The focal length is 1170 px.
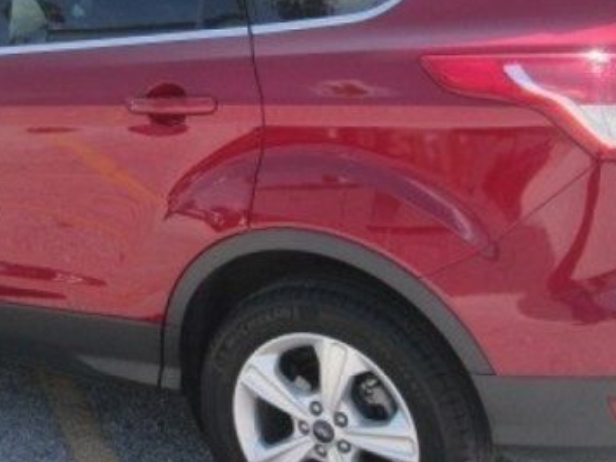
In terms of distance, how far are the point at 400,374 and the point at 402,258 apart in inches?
11.7

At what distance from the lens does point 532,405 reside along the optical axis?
2716 millimetres

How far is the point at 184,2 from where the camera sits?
3.03 m

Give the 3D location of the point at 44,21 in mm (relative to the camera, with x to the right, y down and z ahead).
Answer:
(-752, -598, 3265)

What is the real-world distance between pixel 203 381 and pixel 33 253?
65 cm

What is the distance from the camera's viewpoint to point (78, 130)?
311 cm

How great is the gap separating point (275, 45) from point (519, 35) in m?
0.60

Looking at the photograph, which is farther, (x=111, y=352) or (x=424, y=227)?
(x=111, y=352)

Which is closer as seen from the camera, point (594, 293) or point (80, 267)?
point (594, 293)

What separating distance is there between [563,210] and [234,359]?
955 mm

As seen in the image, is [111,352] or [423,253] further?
[111,352]

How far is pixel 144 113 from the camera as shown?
2.99m

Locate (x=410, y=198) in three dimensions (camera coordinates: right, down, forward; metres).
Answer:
(0.23, -0.08, 2.67)

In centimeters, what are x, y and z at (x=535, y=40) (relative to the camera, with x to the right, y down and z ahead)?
(49, -41, 257)

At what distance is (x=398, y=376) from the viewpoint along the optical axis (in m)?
2.81

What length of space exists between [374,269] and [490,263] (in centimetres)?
27

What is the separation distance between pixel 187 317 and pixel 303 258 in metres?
0.42

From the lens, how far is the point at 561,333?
2.63m

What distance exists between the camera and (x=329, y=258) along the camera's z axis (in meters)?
2.83

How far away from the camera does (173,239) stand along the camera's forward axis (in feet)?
9.96

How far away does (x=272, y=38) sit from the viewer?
2.85 meters
